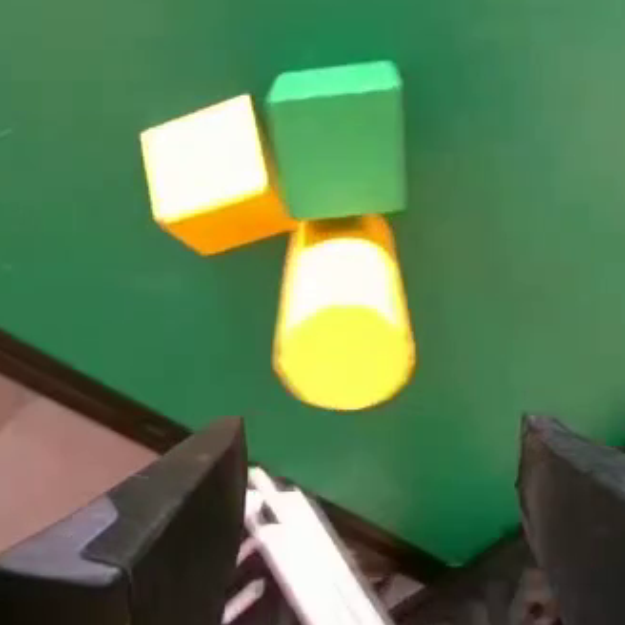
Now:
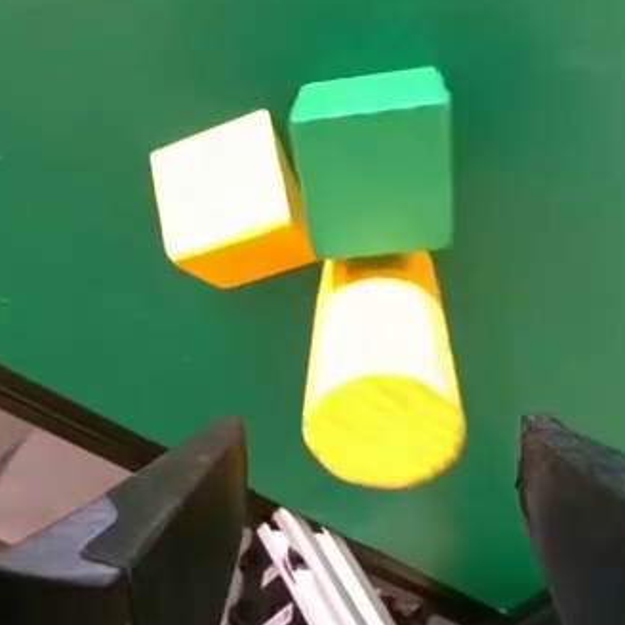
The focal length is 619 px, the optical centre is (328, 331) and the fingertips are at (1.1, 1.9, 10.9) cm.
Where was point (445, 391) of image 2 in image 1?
[399, 319]
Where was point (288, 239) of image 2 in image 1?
[265, 205]
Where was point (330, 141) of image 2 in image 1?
[302, 119]
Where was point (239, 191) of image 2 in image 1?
[222, 162]
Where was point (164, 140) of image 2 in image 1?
[155, 120]
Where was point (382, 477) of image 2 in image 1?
[343, 401]
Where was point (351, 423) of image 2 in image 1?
[318, 350]
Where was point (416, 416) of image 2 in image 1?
[373, 345]
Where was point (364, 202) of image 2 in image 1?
[331, 170]
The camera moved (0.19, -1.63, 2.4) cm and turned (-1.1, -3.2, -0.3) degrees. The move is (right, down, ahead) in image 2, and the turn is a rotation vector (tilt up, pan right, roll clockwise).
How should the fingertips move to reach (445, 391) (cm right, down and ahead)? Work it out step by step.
In image 1: (399, 319)
Lens distortion: small
With the camera's turn undone = (399, 319) rotated by (1.1, 3.2, 0.3) degrees = (434, 307)
Shift in y = 307 − 391 = -84 px
Pixels from centre = 307 − 331 = -24 px
Depth = (focal length × move down − pixels from centre × move ahead) / shift = (619 × (-1.63) − (-24) × 2.4) / (-84) = (-1008.97 − (-57.6)) / (-84) = -951.37 / (-84) = 11.3 cm
Right of the camera = (x − centre x) × depth / focal length = (445 − 328) × 11.3 / 619 = 2.1 cm
Down from the camera = (y − centre y) × depth / focal length = (391 − 331) × 11.3 / 619 = 1.1 cm
From the fingertips = (right, down, depth) − fingertips = (2.1, 1.1, 11.3) − (1.1, 1.9, 10.9) = (1.0, -0.8, 0.4) cm
Would the fingertips close on that exact spot? maybe
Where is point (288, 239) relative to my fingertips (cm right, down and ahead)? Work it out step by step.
In image 1: (265, 205)
Lens distortion: small
With the camera's turn undone = (265, 205) rotated by (1.1, 3.2, 0.3) degrees = (300, 193)
Shift in y = 193 − 239 = -46 px
Pixels from centre = 193 − 331 = -138 px
Depth = (focal length × move down − pixels from centre × move ahead) / shift = (619 × (-1.63) − (-138) × 2.4) / (-46) = (-1008.97 − (-331.2)) / (-46) = -677.77 / (-46) = 14.7 cm
Right of the camera = (x − centre x) × depth / focal length = (288 − 328) × 14.7 / 619 = -0.9 cm
Down from the camera = (y − centre y) × depth / focal length = (239 − 331) × 14.7 / 619 = -2.2 cm
From the fingertips = (right, down, depth) − fingertips = (-0.9, -2.2, 14.7) − (1.1, 1.9, 10.9) = (-2.0, -4.1, 3.8) cm
Would the fingertips close on that exact spot? no
